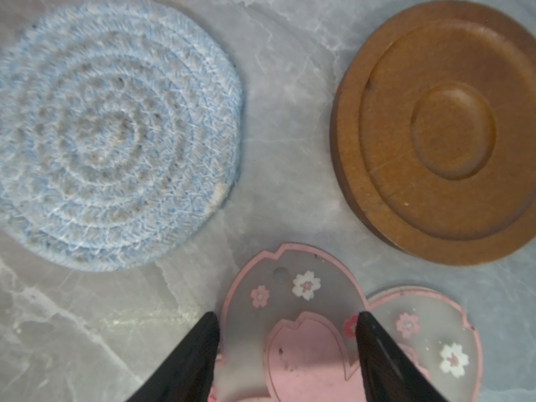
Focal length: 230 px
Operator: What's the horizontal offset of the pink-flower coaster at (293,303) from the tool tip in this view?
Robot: right 0.2 cm
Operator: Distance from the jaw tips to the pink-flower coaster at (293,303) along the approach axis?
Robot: roughly 0.8 cm
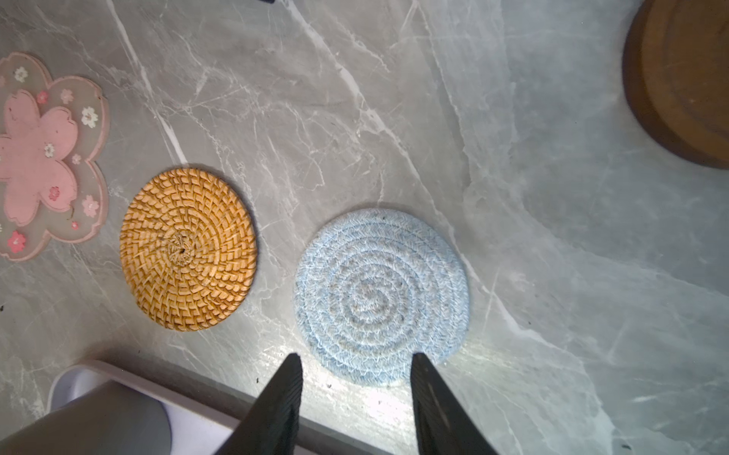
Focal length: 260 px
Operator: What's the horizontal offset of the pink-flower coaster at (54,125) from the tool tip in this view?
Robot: left 24.1 cm
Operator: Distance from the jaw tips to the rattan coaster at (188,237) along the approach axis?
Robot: roughly 9.4 cm
